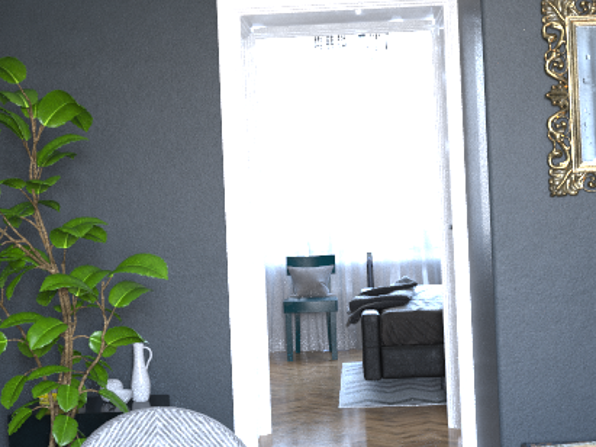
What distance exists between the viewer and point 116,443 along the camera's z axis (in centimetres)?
302

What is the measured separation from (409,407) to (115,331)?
10.4ft

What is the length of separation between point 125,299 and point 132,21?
163 cm

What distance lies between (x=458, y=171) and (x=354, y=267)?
4.64m

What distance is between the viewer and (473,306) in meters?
5.91

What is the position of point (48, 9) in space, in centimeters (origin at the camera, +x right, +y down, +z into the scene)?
(-120, -103, 616)

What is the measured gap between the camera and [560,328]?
496 cm

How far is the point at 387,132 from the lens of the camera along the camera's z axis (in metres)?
10.6

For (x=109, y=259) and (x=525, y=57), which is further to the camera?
(x=109, y=259)

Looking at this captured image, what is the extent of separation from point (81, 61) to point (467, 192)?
6.38 feet

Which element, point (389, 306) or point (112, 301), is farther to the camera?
point (389, 306)

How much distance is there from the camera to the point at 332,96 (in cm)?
1060

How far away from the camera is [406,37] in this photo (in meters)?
10.6

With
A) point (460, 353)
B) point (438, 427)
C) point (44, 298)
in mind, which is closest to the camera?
point (44, 298)

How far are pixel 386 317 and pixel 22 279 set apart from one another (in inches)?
102

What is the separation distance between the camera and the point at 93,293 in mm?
4954

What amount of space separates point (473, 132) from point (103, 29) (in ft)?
6.19

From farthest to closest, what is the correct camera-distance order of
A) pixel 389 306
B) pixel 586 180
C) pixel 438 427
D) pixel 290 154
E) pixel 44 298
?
pixel 290 154
pixel 389 306
pixel 438 427
pixel 44 298
pixel 586 180

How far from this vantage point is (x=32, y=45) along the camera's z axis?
6169mm

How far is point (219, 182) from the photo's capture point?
6.15 meters

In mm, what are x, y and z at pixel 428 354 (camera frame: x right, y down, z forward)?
(791, 794, 7846)

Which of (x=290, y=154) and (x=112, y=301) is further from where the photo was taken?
(x=290, y=154)

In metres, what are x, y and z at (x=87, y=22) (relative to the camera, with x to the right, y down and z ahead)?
(-1.01, -0.97, 6.15)
